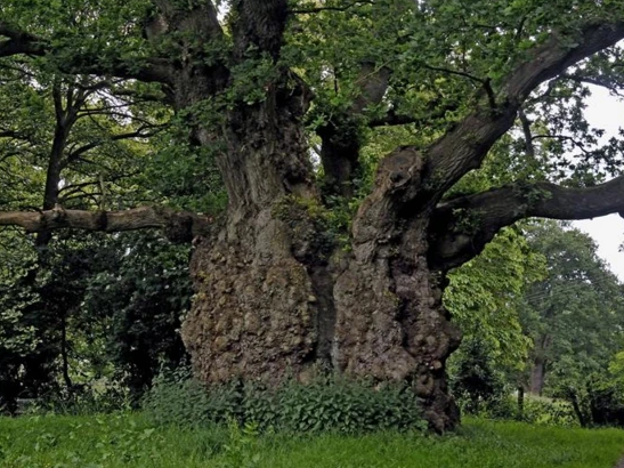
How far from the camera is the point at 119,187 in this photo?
19232 millimetres

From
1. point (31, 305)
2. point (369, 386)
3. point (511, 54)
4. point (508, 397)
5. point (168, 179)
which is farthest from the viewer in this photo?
point (508, 397)

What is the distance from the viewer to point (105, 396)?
15.3 meters

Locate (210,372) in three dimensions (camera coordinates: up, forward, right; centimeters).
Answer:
(-211, 975, -154)

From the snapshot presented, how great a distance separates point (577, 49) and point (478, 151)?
191cm

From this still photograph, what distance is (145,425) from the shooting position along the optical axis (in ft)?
29.7

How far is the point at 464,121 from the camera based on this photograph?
31.3ft

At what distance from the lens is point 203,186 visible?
13.7 meters

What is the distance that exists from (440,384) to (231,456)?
13.9 ft

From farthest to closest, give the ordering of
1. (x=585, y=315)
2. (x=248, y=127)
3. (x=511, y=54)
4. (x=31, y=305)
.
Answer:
(x=585, y=315)
(x=31, y=305)
(x=248, y=127)
(x=511, y=54)

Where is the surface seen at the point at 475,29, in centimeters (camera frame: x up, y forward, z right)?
(241, 747, 192)

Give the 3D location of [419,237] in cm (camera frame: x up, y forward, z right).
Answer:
(-6, 971, 164)

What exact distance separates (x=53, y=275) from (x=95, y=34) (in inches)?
285

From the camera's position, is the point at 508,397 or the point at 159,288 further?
the point at 508,397

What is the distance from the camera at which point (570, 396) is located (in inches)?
752

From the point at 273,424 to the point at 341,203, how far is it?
3788 mm

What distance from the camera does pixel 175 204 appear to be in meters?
11.4

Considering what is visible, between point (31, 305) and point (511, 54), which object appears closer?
point (511, 54)

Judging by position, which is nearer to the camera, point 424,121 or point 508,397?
point 424,121

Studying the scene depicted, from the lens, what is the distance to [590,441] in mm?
12355

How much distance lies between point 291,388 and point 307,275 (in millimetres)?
1785

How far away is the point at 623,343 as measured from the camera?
35.4 m

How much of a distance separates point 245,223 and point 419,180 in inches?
113
